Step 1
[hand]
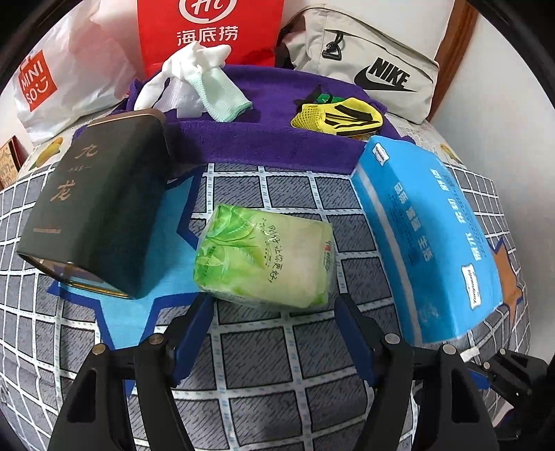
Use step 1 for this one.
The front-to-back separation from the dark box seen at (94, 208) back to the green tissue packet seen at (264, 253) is 1.6 inches.
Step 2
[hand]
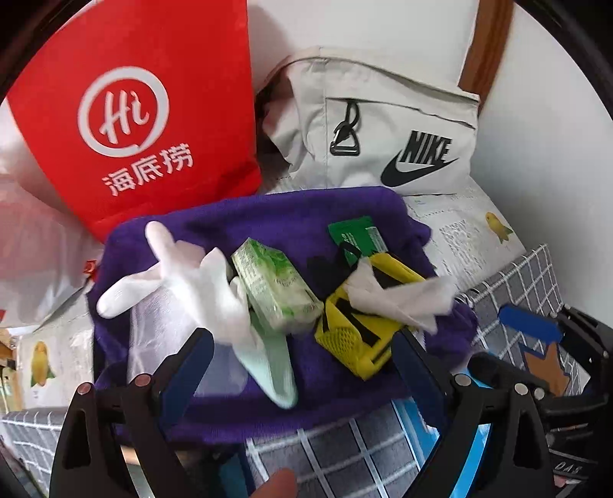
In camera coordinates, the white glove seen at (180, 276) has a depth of 5.7 inches.
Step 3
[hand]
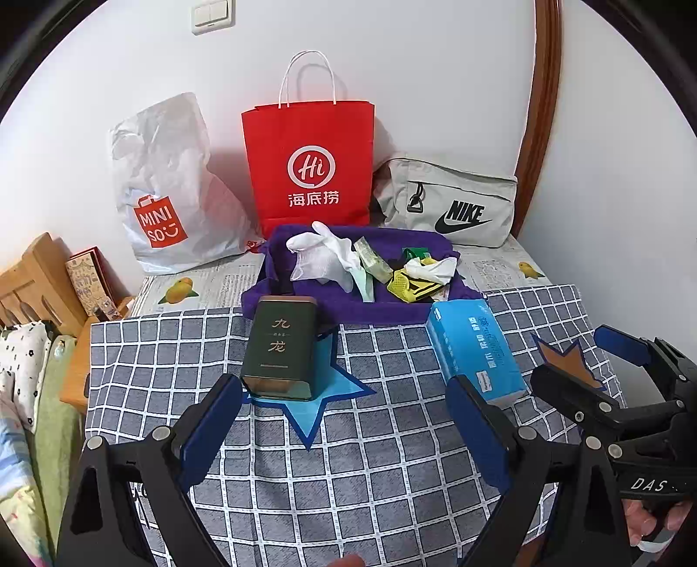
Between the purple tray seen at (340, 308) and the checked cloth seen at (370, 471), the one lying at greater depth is the purple tray.
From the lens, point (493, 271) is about 19.7 inches away.
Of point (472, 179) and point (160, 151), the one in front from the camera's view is point (160, 151).
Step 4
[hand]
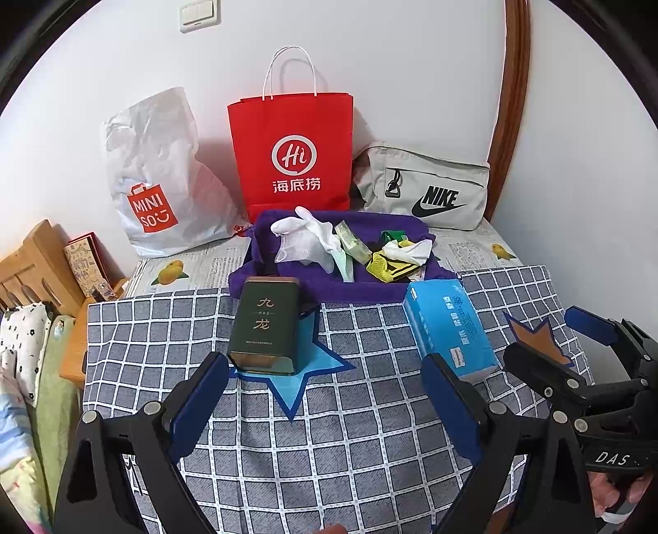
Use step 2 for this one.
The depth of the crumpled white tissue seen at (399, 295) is 6.8 inches.
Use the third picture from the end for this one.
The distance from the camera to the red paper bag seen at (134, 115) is 4.9 inches.
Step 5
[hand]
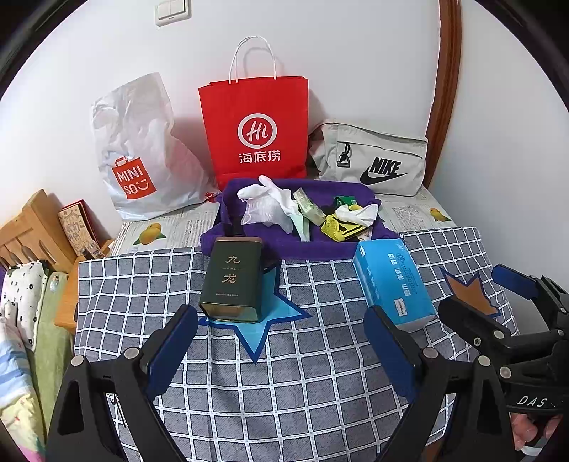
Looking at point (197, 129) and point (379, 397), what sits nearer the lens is point (379, 397).
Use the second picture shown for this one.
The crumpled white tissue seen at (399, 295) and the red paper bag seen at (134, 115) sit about 10.3 inches from each other.
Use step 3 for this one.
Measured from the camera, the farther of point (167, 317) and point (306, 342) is point (167, 317).
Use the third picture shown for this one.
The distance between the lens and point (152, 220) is 13.9 inches.
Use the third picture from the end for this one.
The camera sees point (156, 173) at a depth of 11.9 inches.
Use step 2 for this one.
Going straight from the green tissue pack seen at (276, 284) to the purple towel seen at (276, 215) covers 3.9 inches.
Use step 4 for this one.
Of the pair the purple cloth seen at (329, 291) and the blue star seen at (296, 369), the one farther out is the purple cloth.
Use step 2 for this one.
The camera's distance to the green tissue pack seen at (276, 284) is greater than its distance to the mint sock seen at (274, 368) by 0.9 inches.
